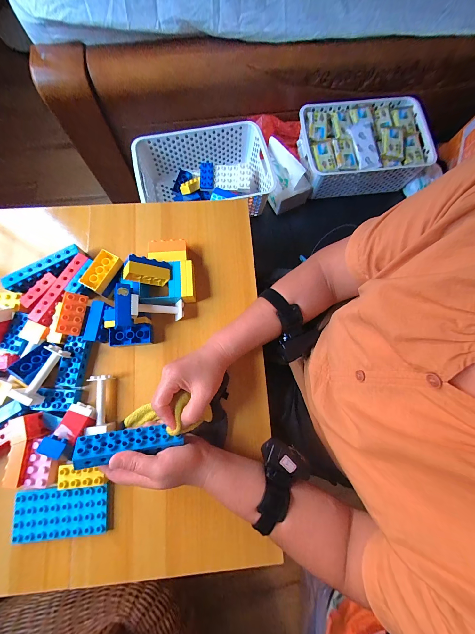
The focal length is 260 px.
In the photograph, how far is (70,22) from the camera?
0.540 m

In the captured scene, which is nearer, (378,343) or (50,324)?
(378,343)

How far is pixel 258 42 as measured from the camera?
2.016ft

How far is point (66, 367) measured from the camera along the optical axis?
1.299 feet

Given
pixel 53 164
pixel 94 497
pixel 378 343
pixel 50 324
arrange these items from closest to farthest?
1. pixel 378 343
2. pixel 94 497
3. pixel 50 324
4. pixel 53 164

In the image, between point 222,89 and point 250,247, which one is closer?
point 250,247

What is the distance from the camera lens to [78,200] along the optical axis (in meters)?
1.050

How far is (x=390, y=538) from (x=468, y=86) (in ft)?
3.498

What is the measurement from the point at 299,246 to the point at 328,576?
669 millimetres

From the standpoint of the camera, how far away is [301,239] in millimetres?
738

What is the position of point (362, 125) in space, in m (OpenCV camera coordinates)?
(0.311, -0.476, 0.633)

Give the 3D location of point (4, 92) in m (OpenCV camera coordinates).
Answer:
(-1.094, -1.054, 1.200)

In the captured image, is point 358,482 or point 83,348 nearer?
point 358,482

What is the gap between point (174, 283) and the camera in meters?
0.418

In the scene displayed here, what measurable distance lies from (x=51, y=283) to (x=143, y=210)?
20.5 centimetres

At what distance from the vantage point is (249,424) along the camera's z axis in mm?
396

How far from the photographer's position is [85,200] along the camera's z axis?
1.040m

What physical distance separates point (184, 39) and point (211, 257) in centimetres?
53.9

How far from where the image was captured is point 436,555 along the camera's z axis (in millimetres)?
193

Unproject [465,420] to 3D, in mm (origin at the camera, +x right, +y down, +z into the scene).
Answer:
(174, 78, 195)

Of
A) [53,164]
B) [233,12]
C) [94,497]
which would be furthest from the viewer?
[53,164]

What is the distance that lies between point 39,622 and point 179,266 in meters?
0.753

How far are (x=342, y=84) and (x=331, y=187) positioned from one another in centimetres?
27.9
